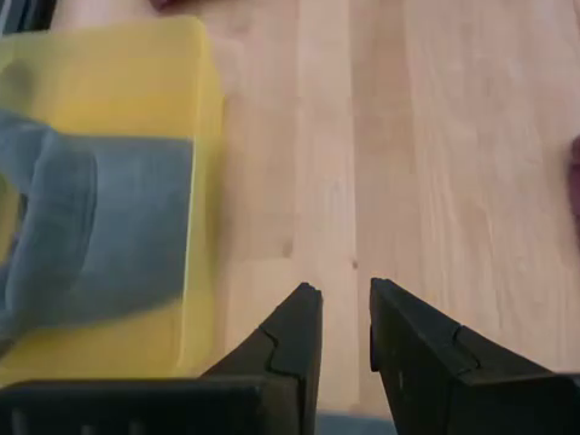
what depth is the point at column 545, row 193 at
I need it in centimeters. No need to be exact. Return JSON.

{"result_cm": 27}

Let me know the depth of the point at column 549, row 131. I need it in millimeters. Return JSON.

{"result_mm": 289}

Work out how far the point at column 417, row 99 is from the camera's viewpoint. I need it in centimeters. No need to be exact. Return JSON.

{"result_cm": 31}

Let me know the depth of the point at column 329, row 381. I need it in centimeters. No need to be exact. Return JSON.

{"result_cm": 26}

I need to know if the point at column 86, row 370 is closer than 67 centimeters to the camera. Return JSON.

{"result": true}

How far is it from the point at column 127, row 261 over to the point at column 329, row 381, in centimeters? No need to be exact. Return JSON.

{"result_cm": 16}

